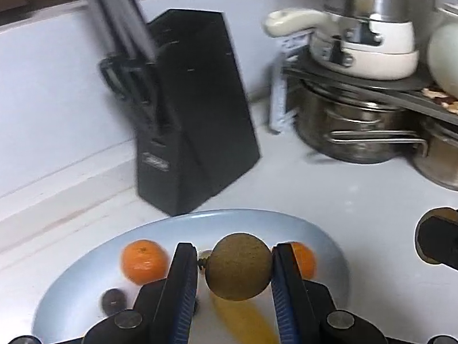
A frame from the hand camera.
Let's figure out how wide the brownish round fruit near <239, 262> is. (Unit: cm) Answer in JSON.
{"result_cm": 2.1}
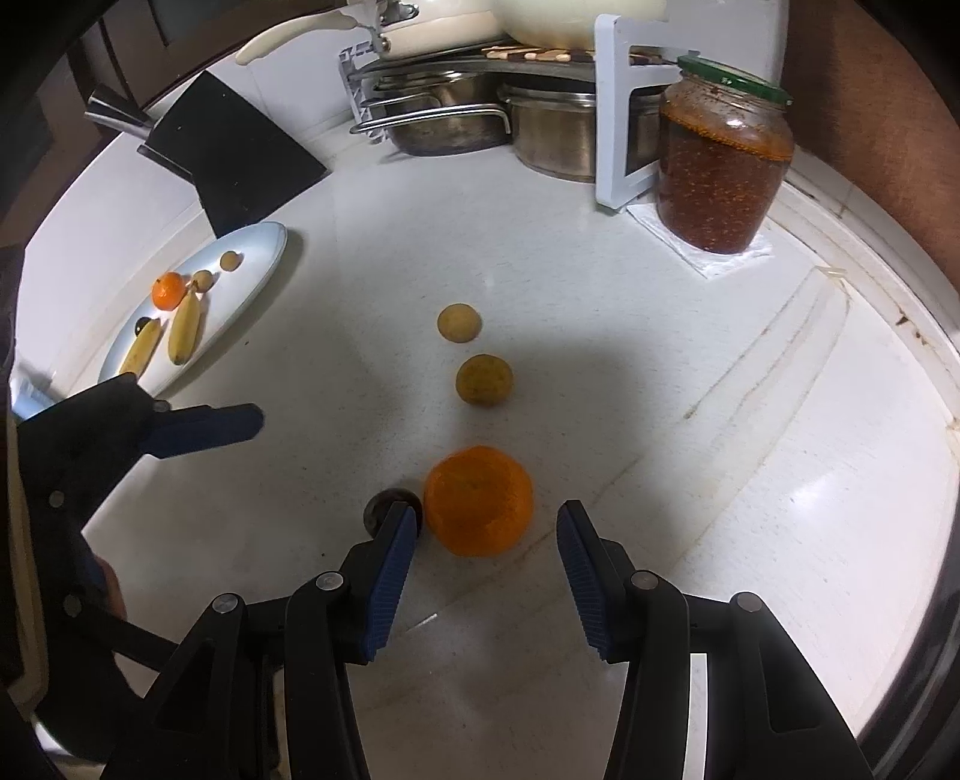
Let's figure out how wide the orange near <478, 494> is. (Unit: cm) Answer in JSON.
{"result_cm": 4.4}
